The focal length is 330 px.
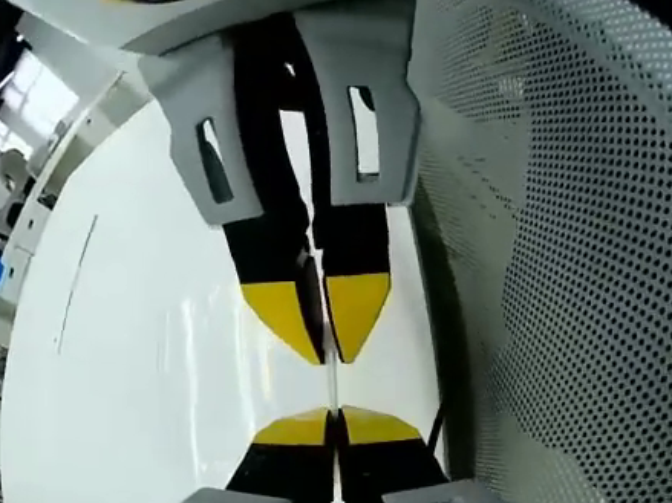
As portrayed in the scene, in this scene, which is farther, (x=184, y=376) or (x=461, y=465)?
(x=184, y=376)

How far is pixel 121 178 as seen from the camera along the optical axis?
557mm

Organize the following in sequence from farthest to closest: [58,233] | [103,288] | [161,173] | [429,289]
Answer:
[58,233], [161,173], [103,288], [429,289]

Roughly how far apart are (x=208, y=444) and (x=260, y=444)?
18.1cm

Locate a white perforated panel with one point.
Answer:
(596, 272)

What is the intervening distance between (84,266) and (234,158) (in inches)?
22.19

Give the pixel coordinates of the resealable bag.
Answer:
(331, 382)

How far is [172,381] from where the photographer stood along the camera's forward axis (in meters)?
0.253

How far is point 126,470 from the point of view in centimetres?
22.5

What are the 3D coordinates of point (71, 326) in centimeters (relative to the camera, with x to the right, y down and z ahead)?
(-44.1, 12.3, 39.6)

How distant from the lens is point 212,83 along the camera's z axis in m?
0.080

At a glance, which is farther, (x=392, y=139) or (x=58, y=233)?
(x=58, y=233)

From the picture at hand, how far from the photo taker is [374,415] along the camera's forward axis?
0.099 metres

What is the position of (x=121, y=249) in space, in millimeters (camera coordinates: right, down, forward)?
(-319, -4, 408)

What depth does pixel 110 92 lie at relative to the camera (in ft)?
9.091

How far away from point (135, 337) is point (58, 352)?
278 mm

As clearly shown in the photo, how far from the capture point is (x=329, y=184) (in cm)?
9.7

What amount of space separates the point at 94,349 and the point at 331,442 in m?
0.412

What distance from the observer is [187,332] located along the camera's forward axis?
0.892ft
